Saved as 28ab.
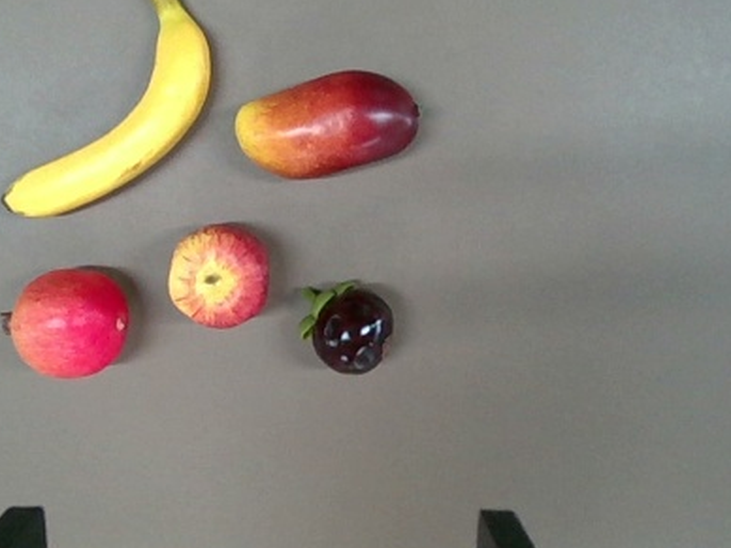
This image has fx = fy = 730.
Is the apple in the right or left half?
left
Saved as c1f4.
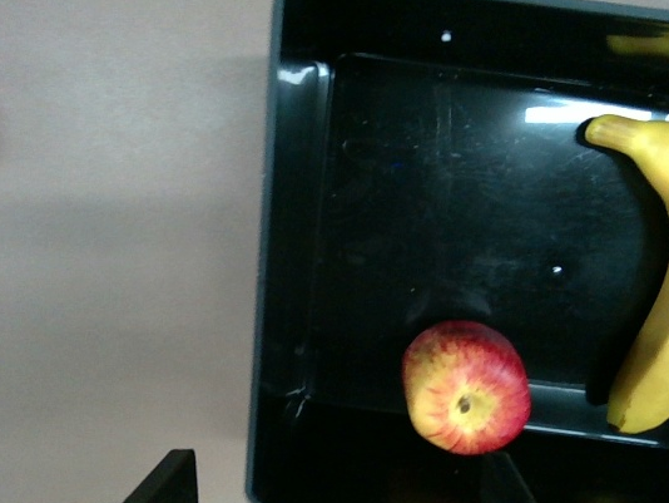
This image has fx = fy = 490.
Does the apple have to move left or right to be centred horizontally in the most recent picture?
left
